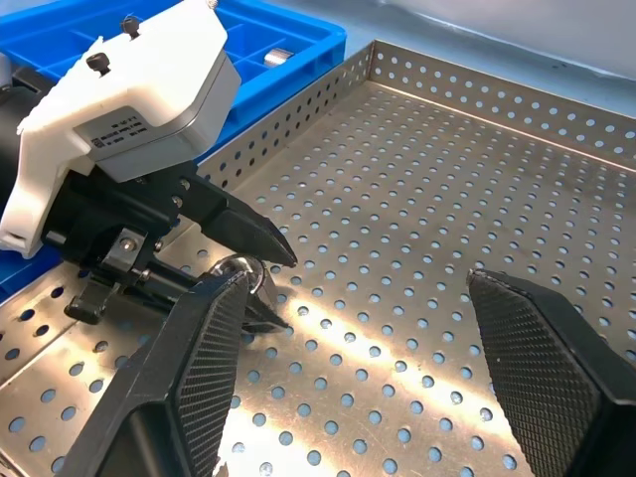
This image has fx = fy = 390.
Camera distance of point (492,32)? About 0.634 metres.
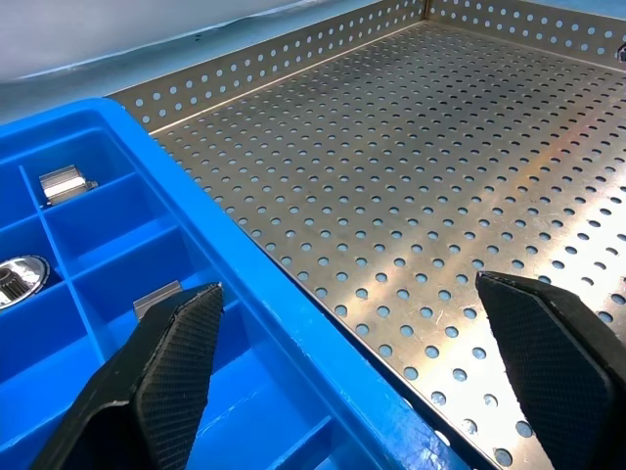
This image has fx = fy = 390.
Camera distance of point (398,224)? About 0.253 metres.
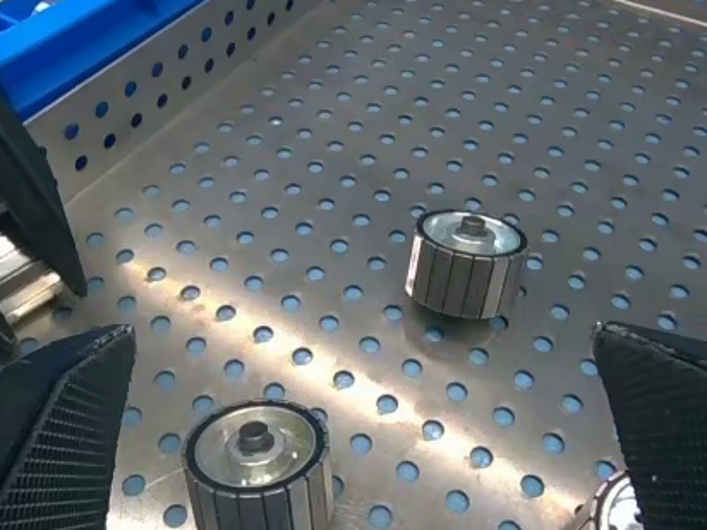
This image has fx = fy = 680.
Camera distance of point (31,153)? About 0.197 metres.
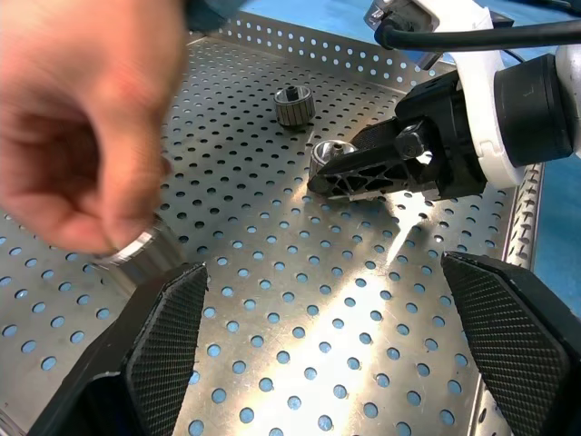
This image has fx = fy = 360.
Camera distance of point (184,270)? About 0.094 metres.
